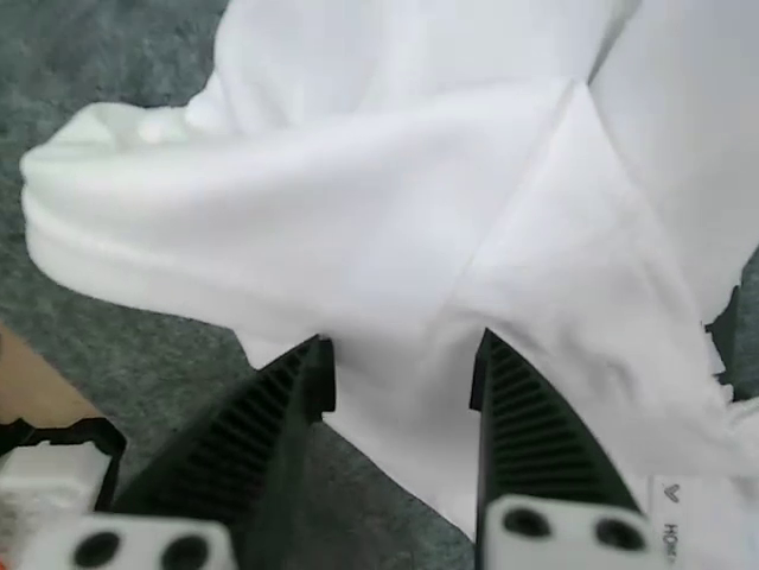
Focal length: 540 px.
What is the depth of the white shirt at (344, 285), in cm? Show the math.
True size ≈ 18.4 cm
Edges: (63, 285), (735, 285)
Size in the image = 735 - 63 = 672 px
Distance from the camera = focal length · true size / size in the image = 540 · 18.4 / 672 = 14.8 cm
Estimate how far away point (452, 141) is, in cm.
12.7
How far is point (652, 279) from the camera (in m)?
0.14
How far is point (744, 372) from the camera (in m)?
0.16
